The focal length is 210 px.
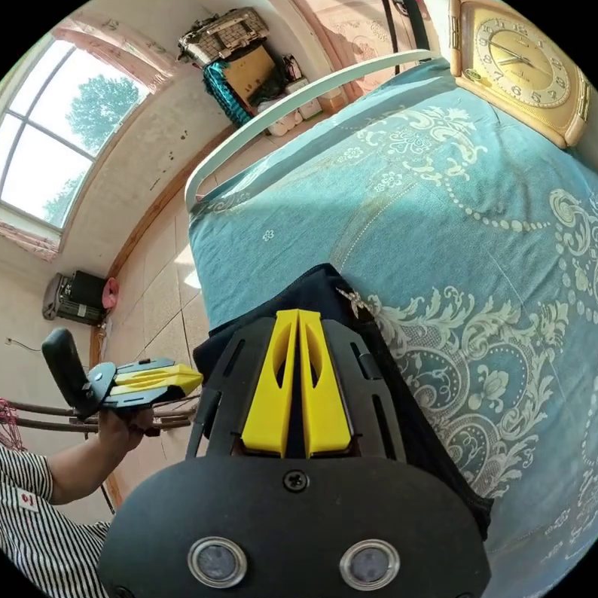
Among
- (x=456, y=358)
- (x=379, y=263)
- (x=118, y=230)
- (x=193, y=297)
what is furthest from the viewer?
(x=118, y=230)

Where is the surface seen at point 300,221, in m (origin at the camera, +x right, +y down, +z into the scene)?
(0.004, -0.157, 0.418)

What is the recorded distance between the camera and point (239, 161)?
74.64 inches

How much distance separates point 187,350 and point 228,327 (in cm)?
134.0

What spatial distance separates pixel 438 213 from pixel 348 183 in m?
0.190

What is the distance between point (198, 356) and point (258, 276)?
19.1 centimetres

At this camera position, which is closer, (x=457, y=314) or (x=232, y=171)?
(x=457, y=314)

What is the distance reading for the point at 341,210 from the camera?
1.266 ft

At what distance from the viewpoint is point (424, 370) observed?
0.250 metres

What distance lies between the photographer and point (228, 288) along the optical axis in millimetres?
443

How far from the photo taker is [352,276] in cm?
33.9

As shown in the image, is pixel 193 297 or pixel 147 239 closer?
pixel 193 297

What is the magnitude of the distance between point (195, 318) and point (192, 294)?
23.7 centimetres

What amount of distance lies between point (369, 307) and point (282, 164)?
0.448m

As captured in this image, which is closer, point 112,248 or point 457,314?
point 457,314

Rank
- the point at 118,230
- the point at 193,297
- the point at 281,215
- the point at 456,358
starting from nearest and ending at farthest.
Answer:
the point at 456,358, the point at 281,215, the point at 193,297, the point at 118,230

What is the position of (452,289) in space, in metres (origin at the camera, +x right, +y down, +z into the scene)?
(0.224, -0.018, 0.264)

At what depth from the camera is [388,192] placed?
1.164 ft

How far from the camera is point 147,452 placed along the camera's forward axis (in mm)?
1329

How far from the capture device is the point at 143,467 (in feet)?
4.301

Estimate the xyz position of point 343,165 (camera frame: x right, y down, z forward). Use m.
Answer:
(0.100, -0.301, 0.421)

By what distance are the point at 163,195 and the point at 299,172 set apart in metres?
3.084

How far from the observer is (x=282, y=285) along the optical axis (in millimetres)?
388
